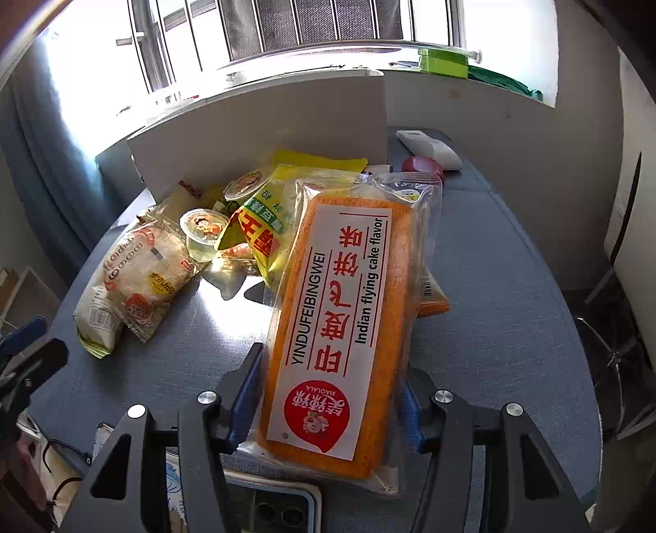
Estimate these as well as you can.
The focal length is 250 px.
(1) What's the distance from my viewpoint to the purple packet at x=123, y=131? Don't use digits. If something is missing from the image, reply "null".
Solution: null
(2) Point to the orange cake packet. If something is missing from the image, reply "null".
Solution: x=345, y=312
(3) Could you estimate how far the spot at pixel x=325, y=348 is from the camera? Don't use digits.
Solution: ten centimetres
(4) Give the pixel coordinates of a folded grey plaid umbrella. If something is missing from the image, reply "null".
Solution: null
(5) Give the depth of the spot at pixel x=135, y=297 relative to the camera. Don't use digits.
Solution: fifteen centimetres
